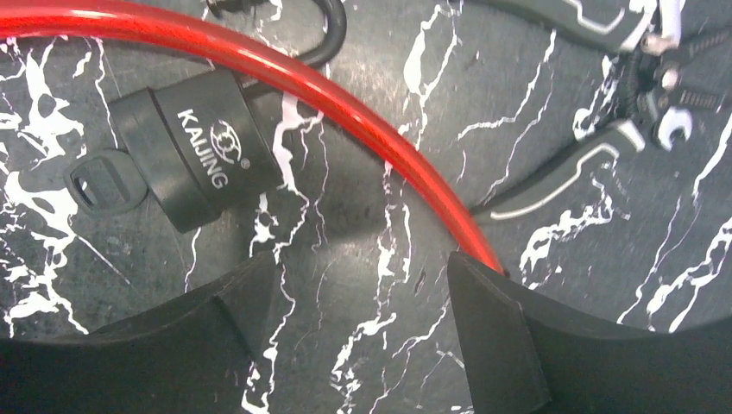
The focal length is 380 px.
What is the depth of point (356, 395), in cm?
22.2
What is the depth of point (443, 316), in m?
0.219
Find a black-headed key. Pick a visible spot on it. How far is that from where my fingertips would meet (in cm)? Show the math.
Where the fingertips would meet: at (361, 258), depth ≈ 14.9 cm
Black-headed key: at (104, 185), depth ≈ 14.7 cm
Ahead = object depth − fingertip depth = 14.7 − 14.9 = -0.2 cm
Right of the fingertips ≈ -10.2 cm
Down from the fingertips ≈ -2.9 cm
Straight-line distance = √(ahead² + right² + down²) = √((-0.2)² + (-10.2)² + (-2.9)²) = 10.6 cm
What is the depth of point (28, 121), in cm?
15.3
